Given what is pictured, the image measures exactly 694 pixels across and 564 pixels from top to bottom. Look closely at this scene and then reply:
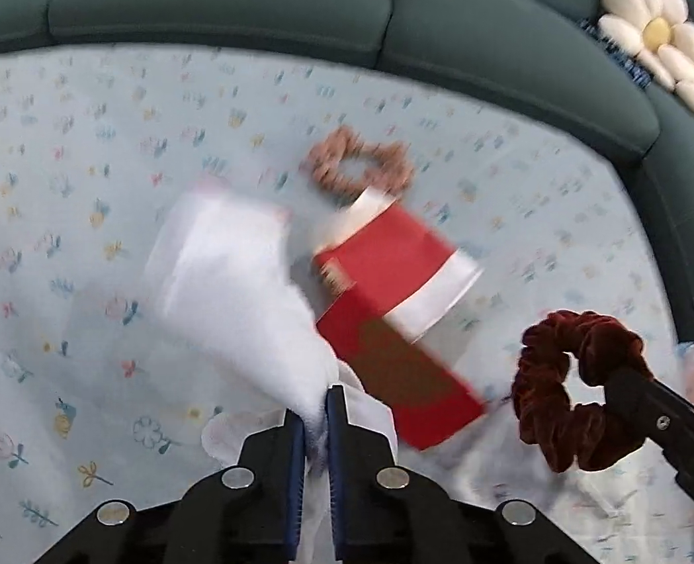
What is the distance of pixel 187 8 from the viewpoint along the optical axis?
1.959ft

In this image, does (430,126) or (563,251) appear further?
(430,126)

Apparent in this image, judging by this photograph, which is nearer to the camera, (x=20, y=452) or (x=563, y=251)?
(x=20, y=452)

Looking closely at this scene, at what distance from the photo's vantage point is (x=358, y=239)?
0.233 m

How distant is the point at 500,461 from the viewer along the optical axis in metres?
0.219

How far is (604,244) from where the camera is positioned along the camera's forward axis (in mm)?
342

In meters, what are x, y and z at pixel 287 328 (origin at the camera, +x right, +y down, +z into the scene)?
(-0.017, 0.013, 0.116)

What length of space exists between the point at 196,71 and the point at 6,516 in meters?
0.392

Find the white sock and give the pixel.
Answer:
(235,287)

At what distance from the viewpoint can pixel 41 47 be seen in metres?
0.591

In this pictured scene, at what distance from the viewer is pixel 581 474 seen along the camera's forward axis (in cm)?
22.4

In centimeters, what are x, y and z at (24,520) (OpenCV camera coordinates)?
(-17.0, 12.8, 13.8)

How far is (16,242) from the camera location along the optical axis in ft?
0.703

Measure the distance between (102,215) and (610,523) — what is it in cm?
42.2

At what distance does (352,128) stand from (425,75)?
48.2 centimetres

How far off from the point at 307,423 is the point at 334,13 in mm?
757

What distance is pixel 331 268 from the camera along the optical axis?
22.2 cm

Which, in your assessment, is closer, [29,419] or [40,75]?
[29,419]
